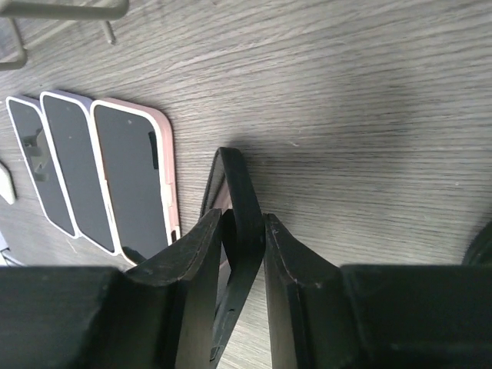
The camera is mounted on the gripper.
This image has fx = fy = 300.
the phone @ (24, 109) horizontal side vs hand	Left.
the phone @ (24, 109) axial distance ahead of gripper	153mm.
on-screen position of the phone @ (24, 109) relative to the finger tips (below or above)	Above.
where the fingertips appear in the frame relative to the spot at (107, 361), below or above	Above.
